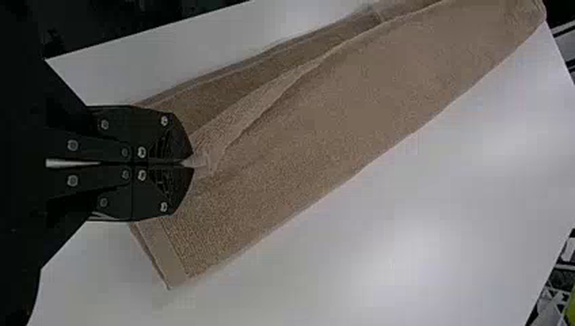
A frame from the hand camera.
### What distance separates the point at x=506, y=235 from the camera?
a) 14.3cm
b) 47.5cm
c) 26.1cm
b)

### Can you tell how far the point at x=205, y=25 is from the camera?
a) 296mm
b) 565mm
a)

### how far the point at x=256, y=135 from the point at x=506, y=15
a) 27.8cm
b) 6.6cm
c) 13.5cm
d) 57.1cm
d)

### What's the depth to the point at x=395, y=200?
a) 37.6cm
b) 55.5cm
a)

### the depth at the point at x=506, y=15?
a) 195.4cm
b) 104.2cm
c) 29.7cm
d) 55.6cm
d)

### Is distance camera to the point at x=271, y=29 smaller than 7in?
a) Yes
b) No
b)

